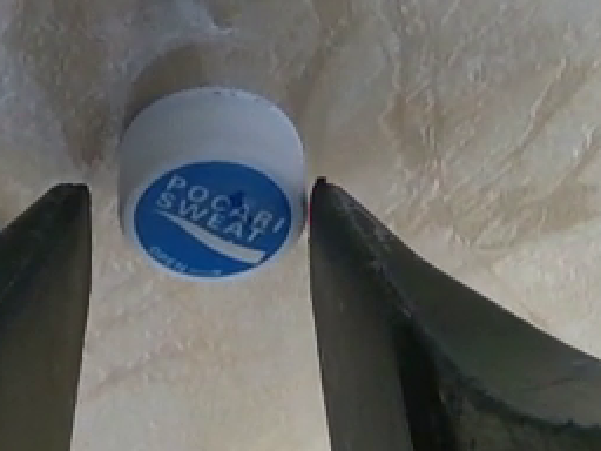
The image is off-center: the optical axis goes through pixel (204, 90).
Measured from the camera, what are the coordinates of the label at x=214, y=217 along x forward, y left, z up? Please use centimeters.
[13.8, -0.2, -1.9]
